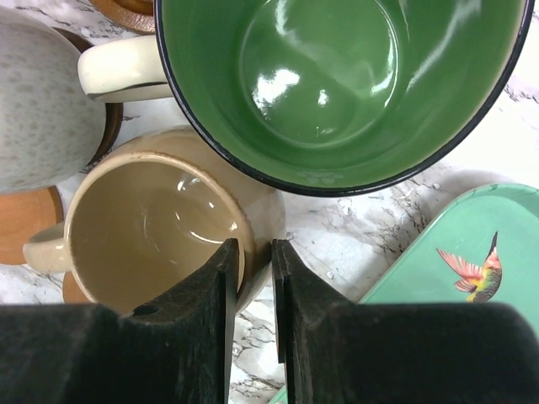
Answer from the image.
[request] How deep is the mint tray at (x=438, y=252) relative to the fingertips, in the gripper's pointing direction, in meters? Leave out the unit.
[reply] 0.034
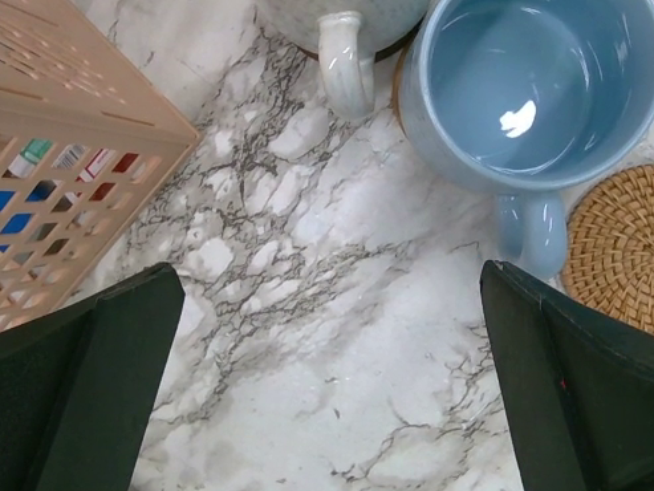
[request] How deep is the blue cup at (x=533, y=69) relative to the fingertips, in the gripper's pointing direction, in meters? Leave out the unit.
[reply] 0.142
